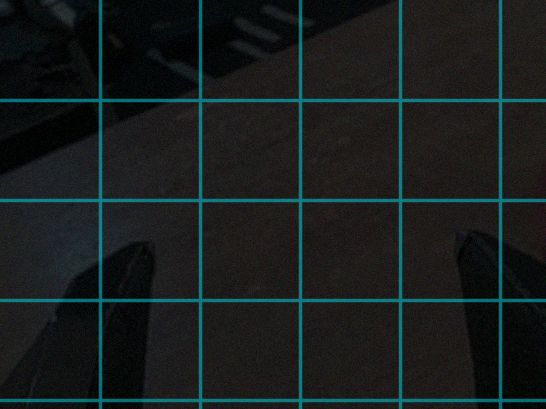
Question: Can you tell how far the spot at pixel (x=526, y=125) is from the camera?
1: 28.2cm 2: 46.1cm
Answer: 2

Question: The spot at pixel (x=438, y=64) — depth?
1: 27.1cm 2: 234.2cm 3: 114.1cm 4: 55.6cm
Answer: 4

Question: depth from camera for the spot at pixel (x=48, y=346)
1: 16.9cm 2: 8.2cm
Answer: 2

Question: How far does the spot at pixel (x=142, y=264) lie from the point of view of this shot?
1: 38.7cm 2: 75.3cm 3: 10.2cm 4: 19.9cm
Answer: 3

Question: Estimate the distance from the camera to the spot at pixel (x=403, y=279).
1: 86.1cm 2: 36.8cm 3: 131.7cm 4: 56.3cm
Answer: 2

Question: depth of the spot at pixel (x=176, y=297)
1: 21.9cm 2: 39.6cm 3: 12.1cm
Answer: 2

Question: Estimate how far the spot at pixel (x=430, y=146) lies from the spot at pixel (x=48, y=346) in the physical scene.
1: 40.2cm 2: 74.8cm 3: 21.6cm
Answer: 1

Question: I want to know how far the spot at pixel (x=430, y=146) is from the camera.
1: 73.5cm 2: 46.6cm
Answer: 2

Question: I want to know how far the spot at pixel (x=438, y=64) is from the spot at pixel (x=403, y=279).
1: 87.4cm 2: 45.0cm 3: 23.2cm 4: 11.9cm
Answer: 3

